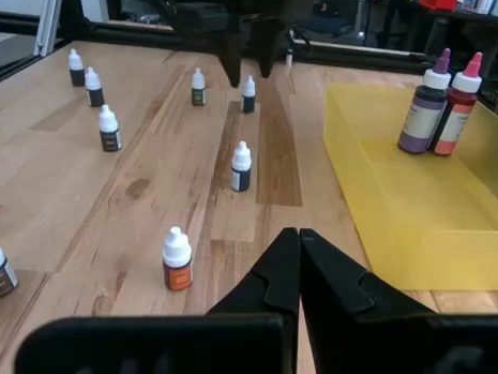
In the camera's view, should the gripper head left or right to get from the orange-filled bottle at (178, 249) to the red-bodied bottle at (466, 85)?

right

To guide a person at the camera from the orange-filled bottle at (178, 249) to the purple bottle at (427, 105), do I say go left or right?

right

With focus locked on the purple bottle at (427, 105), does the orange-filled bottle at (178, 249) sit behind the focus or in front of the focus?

in front of the focus

